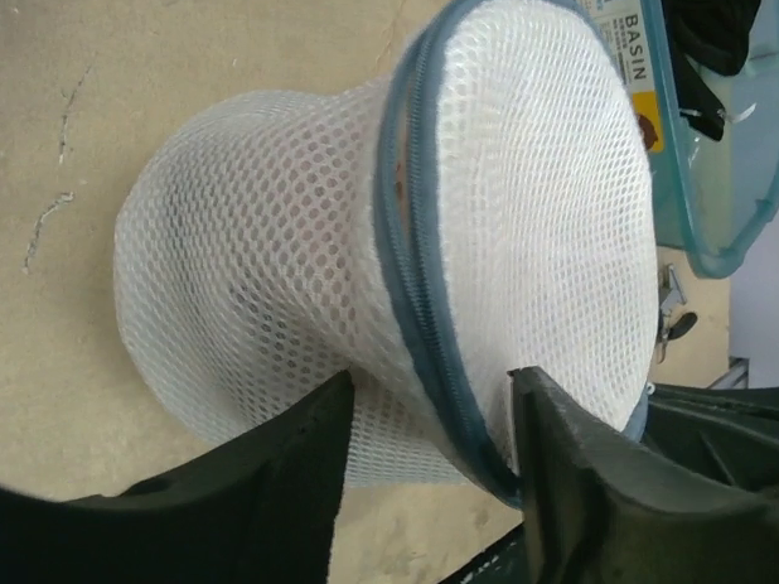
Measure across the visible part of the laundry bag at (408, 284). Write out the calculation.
Actual size ≈ 19.5 cm
Edges: (159, 398), (650, 175)
Size in the image = √((650 - 159)² + (398 - 175)²) = 539 px
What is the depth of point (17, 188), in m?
0.18
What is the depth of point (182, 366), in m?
0.17
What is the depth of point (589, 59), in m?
0.17
